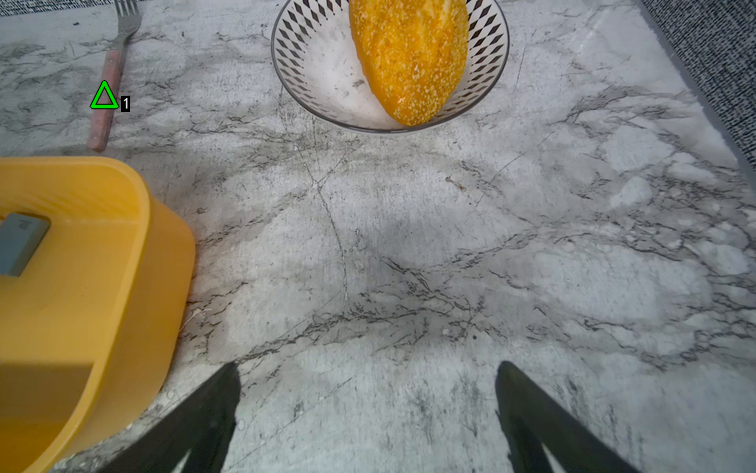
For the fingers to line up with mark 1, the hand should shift 28 cm to the left.
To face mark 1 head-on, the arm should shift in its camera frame up.
